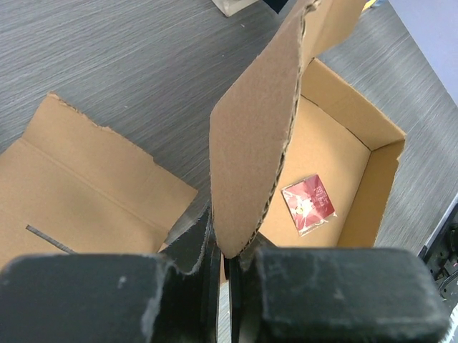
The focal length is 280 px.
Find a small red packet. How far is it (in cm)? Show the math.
Location: (308, 200)
Edge pixels: (299, 182), (318, 225)
Size in the image = √((318 - 299)² + (225 - 182)²) = 47 px
Physical size ≈ 6.6 cm
Depth = focal length · physical size / size in the image = 280 · 6.6 / 47 = 39.3 cm
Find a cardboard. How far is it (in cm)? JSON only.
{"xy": [279, 132], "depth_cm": 7.3}
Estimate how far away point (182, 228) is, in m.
0.321
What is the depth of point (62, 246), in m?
0.273
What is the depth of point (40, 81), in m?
0.294
